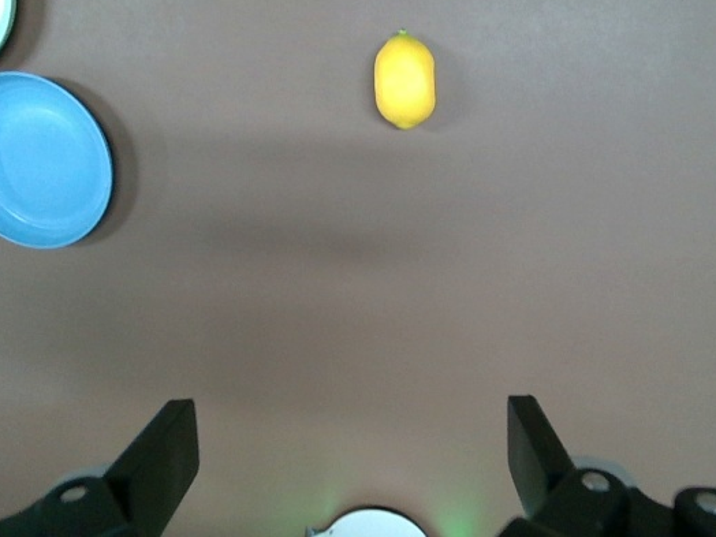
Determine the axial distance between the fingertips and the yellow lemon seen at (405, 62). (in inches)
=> ~12.7 inches.
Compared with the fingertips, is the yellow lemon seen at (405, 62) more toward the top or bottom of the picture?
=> Top.
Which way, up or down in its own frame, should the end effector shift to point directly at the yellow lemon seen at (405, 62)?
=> Up.
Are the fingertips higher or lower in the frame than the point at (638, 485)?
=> Higher.
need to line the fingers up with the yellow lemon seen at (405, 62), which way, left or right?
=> Right.
